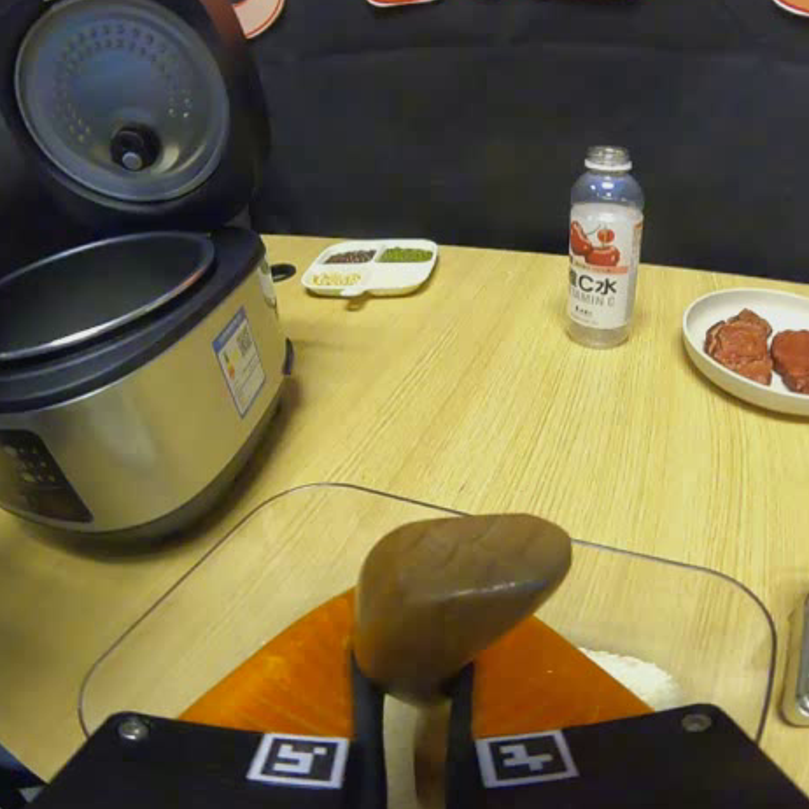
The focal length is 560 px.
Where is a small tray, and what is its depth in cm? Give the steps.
Pixel: (368, 277)
Edges: (304, 272), (436, 264)
Span in pixels = sqrt((436 - 304)**2 + (272 - 264)**2) = 132 px
Actual span ~ 16.4 cm
Distance from the camera = focal length * actual span / span in pixels = 560 * 16.4 / 132 = 69.6 cm
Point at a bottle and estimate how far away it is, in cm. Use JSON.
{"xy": [608, 198], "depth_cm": 43.9}
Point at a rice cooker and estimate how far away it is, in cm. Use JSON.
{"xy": [102, 368], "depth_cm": 23.9}
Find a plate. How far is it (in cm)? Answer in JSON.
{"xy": [795, 312], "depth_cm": 47.7}
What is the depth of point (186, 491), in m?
0.292
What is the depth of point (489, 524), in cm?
8.9
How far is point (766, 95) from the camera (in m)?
0.504
